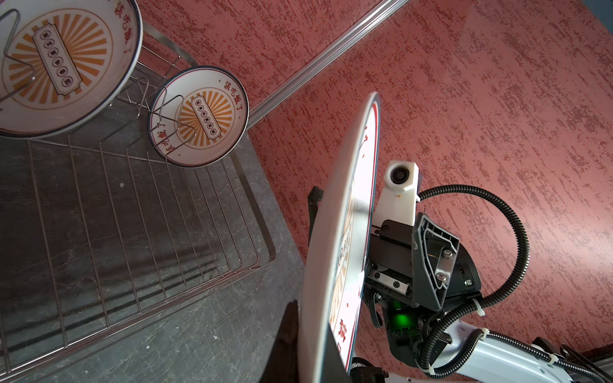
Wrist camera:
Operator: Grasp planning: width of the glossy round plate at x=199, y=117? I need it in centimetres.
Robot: I'd say 17.6 centimetres.
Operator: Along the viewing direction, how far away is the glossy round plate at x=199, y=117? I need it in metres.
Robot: Close to 0.380 metres.
